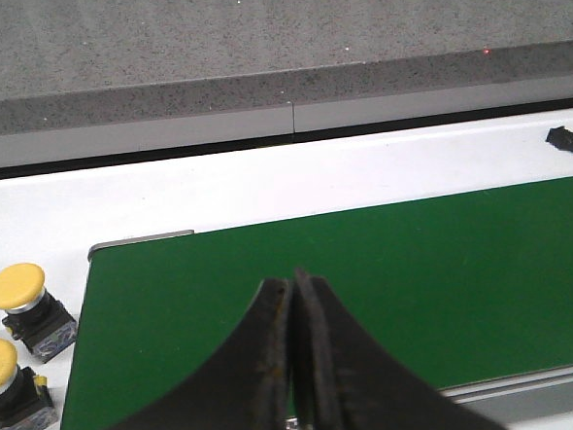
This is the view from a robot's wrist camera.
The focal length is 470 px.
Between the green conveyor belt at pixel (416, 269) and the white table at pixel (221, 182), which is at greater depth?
white table
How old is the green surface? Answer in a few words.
Can't tell from the photo
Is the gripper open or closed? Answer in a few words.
It looks closed
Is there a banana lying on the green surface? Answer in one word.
No
